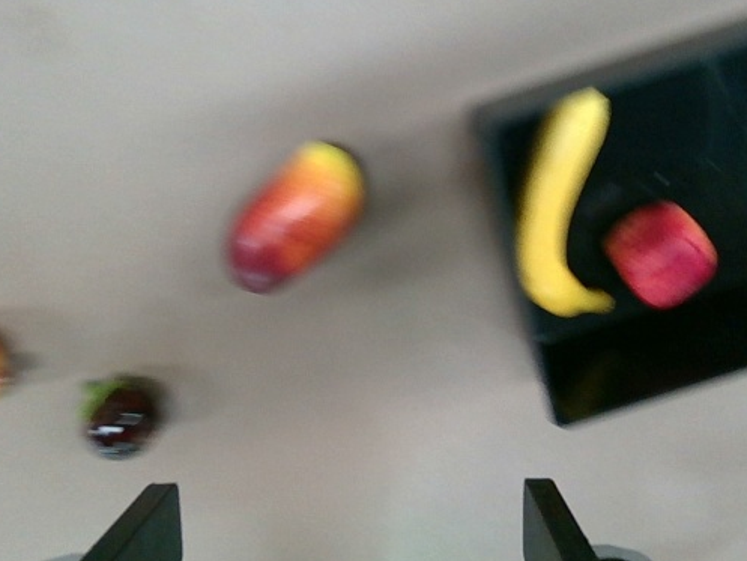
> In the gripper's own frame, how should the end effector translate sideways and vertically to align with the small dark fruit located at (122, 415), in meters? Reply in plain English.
To line the gripper up with the small dark fruit located at (122, 415) in its own frame, it should move 0.201 meters left and 0.073 meters down.
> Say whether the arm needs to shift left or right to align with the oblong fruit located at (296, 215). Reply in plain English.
In the photo, the oblong fruit located at (296, 215) is found to the left of the gripper.
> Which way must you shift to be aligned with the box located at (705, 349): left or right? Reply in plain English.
To grasp the box located at (705, 349), the jaws have to slide right.
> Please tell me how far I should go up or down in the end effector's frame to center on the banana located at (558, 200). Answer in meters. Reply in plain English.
The up/down move of the end effector in its own frame that lines it up with the banana located at (558, 200) is 0.093 meters up.
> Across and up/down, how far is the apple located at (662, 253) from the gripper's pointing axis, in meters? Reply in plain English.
To center the apple located at (662, 253) on the tool axis, the gripper moves 0.218 meters right and 0.053 meters up.
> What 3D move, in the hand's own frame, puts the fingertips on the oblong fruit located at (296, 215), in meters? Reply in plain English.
Measured from the fingertips in the tool frame, the oblong fruit located at (296, 215) lies 0.055 meters left, 0.081 meters up and 0.239 meters forward.
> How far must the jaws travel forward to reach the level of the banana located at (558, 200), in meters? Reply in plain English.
Moving straight along its axis, the tool tip reaches the level of the banana located at (558, 200) after 0.274 meters.
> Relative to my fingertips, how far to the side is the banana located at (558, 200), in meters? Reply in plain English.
The TCP must translate sideways to align with the banana located at (558, 200), by 0.132 meters right.
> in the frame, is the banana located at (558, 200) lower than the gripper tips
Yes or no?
No.
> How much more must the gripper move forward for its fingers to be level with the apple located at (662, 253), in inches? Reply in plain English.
The gripper's remaining advance to be level with the apple located at (662, 253) is 11.4 inches.
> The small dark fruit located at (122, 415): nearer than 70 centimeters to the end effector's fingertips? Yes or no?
yes
